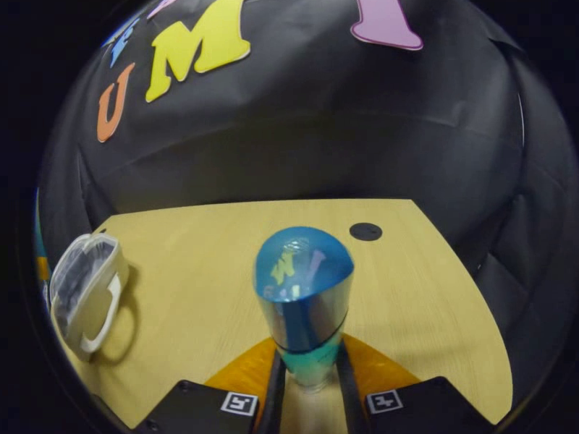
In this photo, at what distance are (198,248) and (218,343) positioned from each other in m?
0.222

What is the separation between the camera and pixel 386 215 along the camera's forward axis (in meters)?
0.416

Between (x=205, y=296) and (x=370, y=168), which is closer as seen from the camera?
(x=205, y=296)

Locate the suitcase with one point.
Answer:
[85, 293]

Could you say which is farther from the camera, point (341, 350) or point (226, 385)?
point (341, 350)

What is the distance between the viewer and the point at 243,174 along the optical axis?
51.9 cm

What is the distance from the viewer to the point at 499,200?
1.362 ft

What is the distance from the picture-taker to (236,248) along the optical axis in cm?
37.1

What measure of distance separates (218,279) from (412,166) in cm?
44.6

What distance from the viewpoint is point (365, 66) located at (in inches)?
13.19

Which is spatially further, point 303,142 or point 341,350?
point 303,142

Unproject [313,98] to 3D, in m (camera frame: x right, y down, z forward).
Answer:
(0.042, -0.267, 0.393)

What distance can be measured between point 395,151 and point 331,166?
14.3 centimetres

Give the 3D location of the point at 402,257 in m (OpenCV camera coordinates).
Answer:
(0.167, 0.066, 0.302)

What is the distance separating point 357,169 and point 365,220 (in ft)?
0.441

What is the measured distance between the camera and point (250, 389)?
7.4 centimetres

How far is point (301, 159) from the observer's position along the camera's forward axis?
0.471 metres

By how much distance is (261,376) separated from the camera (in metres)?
0.085
